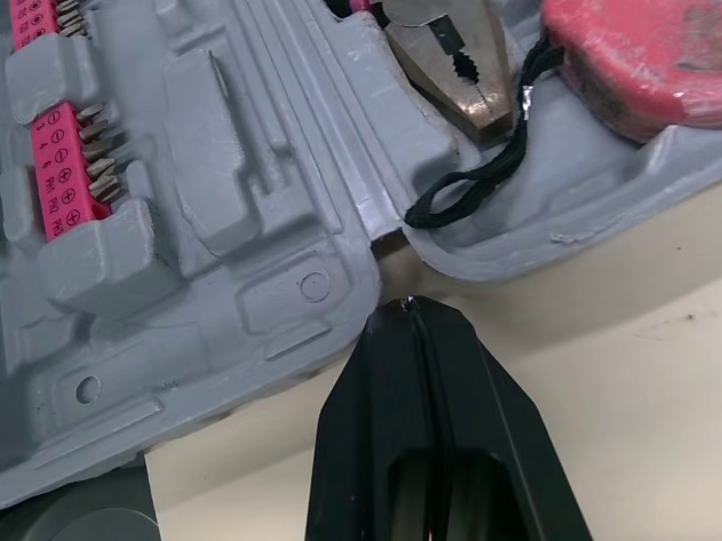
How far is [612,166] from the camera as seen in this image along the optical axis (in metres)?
0.103

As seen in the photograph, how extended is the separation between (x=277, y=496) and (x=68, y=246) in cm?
8.5

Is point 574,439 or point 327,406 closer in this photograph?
point 327,406

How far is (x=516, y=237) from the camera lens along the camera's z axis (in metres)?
0.094

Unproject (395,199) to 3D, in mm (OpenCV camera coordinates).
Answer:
(8, -16, 104)

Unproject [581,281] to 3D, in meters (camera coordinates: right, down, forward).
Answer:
(0.052, 0.003, 0.105)

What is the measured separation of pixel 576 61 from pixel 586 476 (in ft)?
0.306

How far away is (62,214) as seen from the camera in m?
0.127

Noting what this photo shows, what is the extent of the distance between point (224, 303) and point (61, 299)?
0.042 meters

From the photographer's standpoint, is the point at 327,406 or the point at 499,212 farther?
the point at 499,212

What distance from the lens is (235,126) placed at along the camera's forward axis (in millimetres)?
122

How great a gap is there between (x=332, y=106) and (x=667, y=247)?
0.087m

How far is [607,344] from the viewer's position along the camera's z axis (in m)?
0.100

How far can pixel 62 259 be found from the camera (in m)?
0.119

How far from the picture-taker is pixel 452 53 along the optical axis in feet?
0.368

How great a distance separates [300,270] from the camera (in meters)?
0.116

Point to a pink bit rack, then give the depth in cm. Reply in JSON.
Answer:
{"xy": [64, 168], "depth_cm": 13.1}

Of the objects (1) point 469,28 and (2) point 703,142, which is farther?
(1) point 469,28
